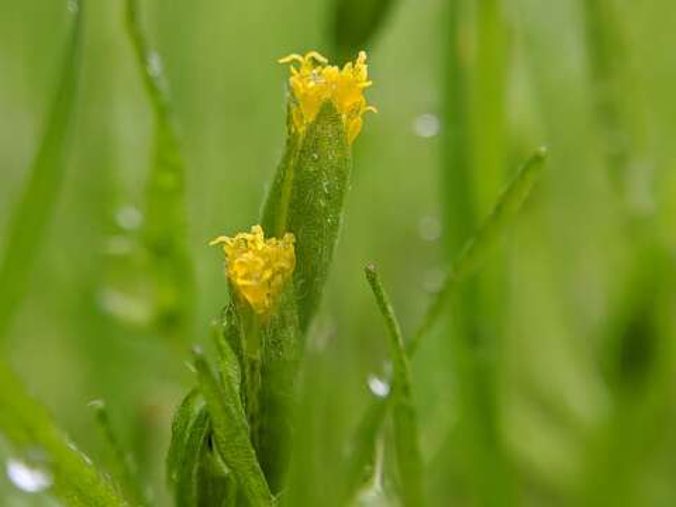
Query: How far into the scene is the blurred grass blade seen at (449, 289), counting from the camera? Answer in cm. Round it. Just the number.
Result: 8
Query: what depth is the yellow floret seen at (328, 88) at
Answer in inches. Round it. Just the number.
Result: 3
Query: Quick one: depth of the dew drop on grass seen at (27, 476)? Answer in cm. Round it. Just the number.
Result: 7
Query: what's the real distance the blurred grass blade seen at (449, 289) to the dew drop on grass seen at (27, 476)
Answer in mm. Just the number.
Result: 19
